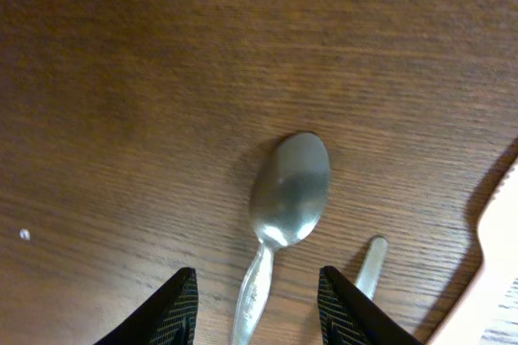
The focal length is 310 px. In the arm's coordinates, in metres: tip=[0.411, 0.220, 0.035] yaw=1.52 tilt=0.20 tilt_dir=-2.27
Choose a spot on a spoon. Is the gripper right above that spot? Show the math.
Spoon: pixel (287, 192)
Spot straight below the gripper: (270, 230)
Error right in the picture ≈ 0.006 m
Error up in the picture ≈ 0.016 m
Picture right, in the arm's axes = (cos(yaw), sin(yaw)) = (cos(1.52), sin(1.52)) = (0.051, 0.999)
Picture up, in the arm's axes = (-sin(yaw), cos(yaw)) = (-0.999, 0.051)
Move = error right × picture right + error up × picture up = 0.006 × (0.051, 0.999) + 0.016 × (-0.999, 0.051) = (-0.016, 0.007) m
Target = tip + move = (0.411, 0.220) + (-0.016, 0.007) = (0.395, 0.227) m
Distance to move = √((-0.016)² + 0.007²) = 0.017 m
Lined up (within 0.02 m)? 0.017 < 0.02, so yes
